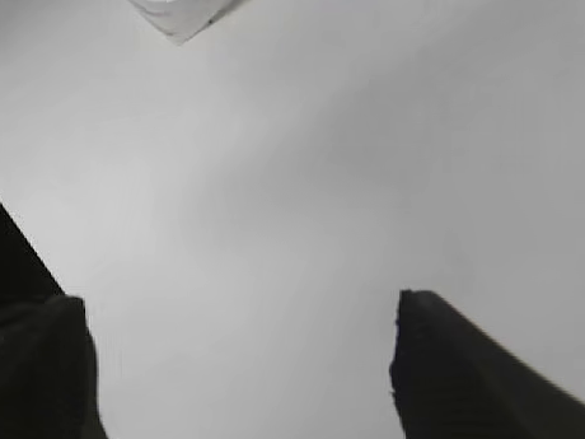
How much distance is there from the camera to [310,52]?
340 millimetres

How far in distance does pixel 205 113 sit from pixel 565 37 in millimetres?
199

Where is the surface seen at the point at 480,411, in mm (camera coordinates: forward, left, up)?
(88, -25, -26)

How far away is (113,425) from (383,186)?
206 millimetres

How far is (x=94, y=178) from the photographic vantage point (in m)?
0.339

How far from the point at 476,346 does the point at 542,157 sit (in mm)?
286

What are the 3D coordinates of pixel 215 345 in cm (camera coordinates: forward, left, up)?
(35.5, 4.4, -7.2)

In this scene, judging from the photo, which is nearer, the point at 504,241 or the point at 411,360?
the point at 411,360

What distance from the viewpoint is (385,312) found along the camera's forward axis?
36.1 cm

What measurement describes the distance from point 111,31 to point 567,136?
0.840 ft

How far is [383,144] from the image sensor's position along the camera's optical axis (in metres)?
0.349

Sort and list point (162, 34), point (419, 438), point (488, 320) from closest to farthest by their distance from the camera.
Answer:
point (419, 438), point (162, 34), point (488, 320)

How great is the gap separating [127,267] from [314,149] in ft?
0.407

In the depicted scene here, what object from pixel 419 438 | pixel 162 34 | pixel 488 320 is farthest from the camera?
pixel 488 320

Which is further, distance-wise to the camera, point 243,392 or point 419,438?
point 243,392

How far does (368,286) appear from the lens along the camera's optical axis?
14.10 inches

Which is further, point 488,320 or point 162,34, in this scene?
point 488,320

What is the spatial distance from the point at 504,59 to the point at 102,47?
218mm

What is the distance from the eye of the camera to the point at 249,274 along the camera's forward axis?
1.155ft

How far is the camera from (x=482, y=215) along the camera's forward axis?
0.358 metres

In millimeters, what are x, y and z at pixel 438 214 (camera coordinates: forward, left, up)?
(356, -81, 3)

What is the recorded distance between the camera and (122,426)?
357 mm

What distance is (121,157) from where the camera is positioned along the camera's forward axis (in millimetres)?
339
